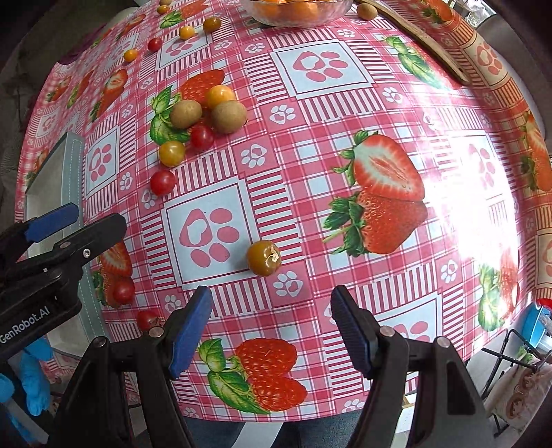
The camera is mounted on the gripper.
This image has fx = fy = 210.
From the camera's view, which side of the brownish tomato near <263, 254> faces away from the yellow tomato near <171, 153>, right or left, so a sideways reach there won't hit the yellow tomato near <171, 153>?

right

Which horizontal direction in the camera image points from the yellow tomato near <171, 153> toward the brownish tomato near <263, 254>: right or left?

right

